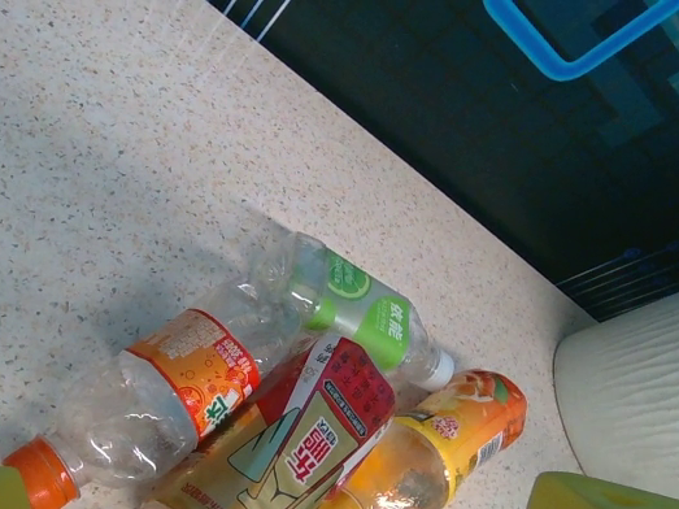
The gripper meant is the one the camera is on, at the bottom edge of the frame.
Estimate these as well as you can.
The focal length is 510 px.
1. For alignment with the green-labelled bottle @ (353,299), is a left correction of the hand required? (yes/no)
No.
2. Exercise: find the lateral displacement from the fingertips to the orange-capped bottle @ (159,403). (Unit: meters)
0.050 meters to the left.
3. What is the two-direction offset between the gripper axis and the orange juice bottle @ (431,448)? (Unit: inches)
3.6 inches to the right, 5.3 inches down.
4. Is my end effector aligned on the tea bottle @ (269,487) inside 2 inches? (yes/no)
No.
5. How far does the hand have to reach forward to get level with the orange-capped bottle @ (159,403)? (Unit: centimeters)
10.7 centimeters.
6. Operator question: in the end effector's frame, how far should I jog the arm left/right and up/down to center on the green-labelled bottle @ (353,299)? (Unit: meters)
0.047 meters to the right, 0.061 meters down.
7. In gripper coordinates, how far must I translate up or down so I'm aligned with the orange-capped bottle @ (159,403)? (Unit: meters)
0.061 meters down.
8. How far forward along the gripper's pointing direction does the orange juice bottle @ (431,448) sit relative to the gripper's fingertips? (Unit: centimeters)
16.2 centimeters.
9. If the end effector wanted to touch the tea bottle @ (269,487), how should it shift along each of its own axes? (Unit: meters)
0.003 meters to the left, 0.094 meters down, 0.092 meters forward.
